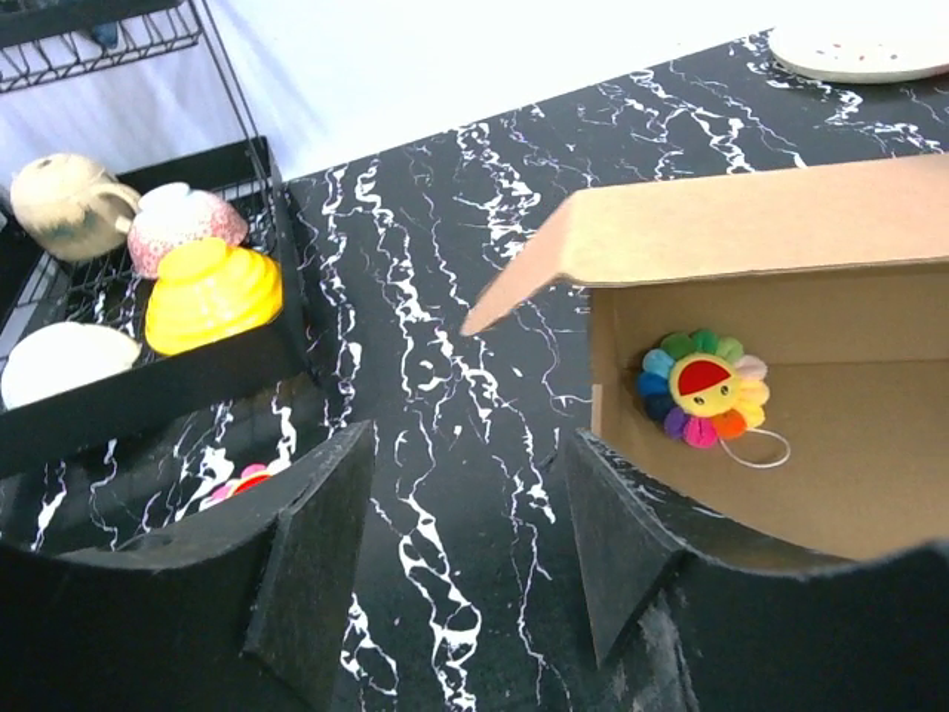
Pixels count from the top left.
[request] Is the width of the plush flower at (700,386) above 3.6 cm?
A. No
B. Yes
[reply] B
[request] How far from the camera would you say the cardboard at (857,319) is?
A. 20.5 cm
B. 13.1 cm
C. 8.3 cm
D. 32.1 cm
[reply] D
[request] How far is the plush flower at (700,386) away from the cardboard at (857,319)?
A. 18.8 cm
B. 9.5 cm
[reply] B
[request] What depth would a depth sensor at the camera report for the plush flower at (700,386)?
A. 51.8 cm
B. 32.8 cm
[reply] B
